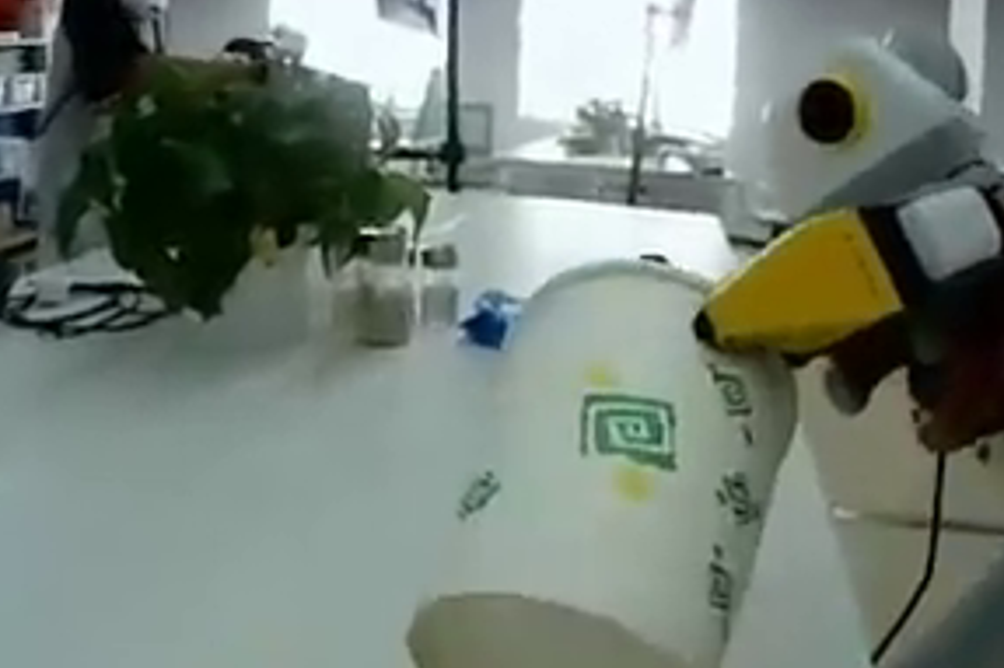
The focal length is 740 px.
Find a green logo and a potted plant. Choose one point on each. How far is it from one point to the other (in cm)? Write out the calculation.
Green logo: at (624, 424), depth: about 12.8 cm
Potted plant: at (218, 169), depth: about 62.9 cm
Offset across the image: about 36.5 cm
Depth offset = 62.9 - 12.8 = 50.1 cm
Total distance = sqrt(offset across the image^2 + depth offset^2) = sqrt(36.5^2 + 50.1^2) = 62.0 cm
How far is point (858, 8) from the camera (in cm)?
442.8
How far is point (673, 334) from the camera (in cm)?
14.2
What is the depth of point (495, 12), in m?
5.120
